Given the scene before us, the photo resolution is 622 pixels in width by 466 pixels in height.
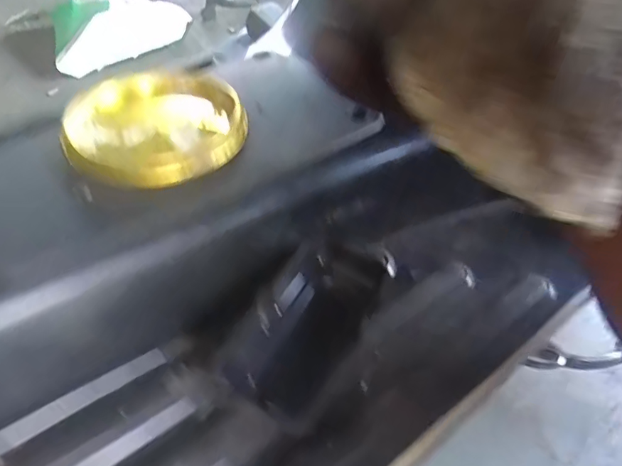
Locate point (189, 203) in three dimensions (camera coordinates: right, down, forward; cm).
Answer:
(-6.4, -1.5, 25.9)

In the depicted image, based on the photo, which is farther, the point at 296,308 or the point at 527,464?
the point at 527,464

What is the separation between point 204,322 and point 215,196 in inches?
2.62

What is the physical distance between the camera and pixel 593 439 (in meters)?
0.64

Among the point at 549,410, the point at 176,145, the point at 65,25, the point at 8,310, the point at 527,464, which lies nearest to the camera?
the point at 8,310

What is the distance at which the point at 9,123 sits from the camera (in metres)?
1.05

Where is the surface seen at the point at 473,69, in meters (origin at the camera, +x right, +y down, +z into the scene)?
(0.040, -0.040, 0.120)

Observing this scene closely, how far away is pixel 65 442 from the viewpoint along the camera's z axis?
230 millimetres

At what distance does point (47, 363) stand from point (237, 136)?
0.15 metres

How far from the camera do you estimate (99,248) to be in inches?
9.34

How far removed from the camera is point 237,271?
0.27 meters

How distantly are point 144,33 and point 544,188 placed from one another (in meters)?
1.59

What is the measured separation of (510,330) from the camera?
0.911ft

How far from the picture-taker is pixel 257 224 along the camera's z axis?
10.60 inches

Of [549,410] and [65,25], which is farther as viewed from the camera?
[65,25]

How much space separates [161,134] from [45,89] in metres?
1.07

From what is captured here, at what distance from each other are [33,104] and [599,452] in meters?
1.23

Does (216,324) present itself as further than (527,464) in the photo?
No

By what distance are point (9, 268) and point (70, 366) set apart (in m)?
0.05

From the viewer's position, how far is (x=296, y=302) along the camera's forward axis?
0.890ft

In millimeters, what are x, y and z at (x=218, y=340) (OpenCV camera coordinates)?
(-49, 57, 259)

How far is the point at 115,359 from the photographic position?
24.5 cm

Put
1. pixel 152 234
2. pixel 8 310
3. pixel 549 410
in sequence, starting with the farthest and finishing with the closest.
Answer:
1. pixel 549 410
2. pixel 152 234
3. pixel 8 310
